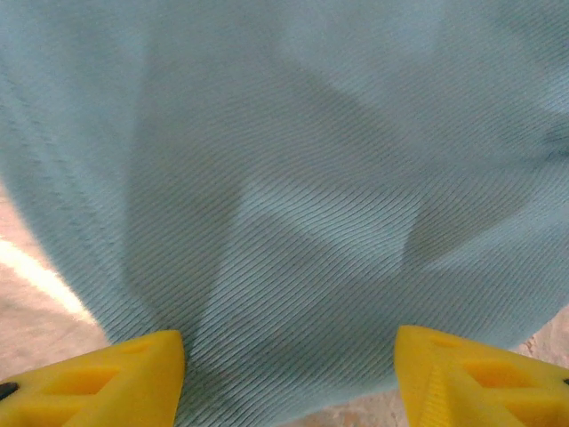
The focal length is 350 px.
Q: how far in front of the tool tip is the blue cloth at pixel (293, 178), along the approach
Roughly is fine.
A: Looks like 3 cm.
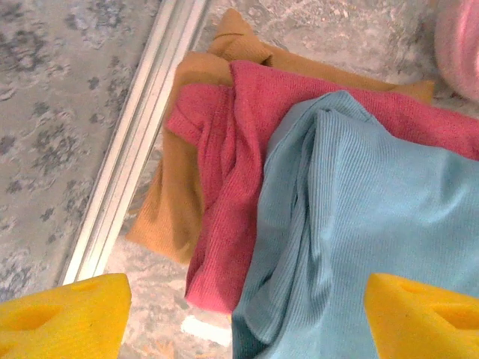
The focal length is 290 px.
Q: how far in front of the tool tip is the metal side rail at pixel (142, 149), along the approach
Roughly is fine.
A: Looks like 18 cm.
